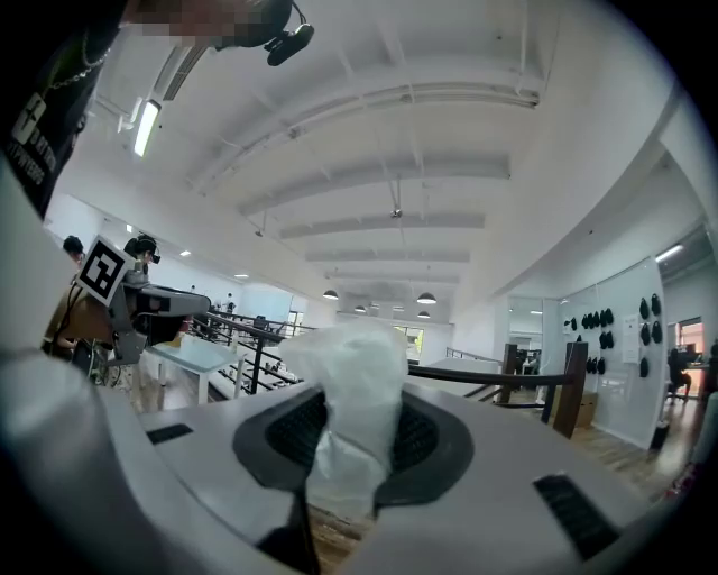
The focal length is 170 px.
how far apart the spot at (278,175) and the spot at (236,167)
Use meters.
The estimated distance from the spot at (236,167) to the spot at (278,175) is 0.75 metres.
I'd like the distance from the camera to the spot at (452,170). Use meters.
From the lens, the spot at (452,170) is about 1.91 metres away.
How far back from the lens is the spot at (278,175), in meters?
Along the camera's viewing axis, the spot at (278,175) is 2.52 metres out.
Which sits further from the lens, the spot at (213,192) or the spot at (236,167)?
Seen from the camera, of the spot at (236,167) and the spot at (213,192) the further one is the spot at (213,192).
Distance between the spot at (213,192) and the spot at (304,200) please
Use meters.
Straight-line distance, the spot at (213,192) to the spot at (304,200): 2.17 metres.
Between the spot at (480,188) and the spot at (304,200), what's closest to the camera?
In the depth comparison of the spot at (480,188) and the spot at (304,200), the closer one is the spot at (480,188).
Camera distance of the spot at (413,335), in meters?
The range from the camera to the spot at (413,335) is 6.66 metres.
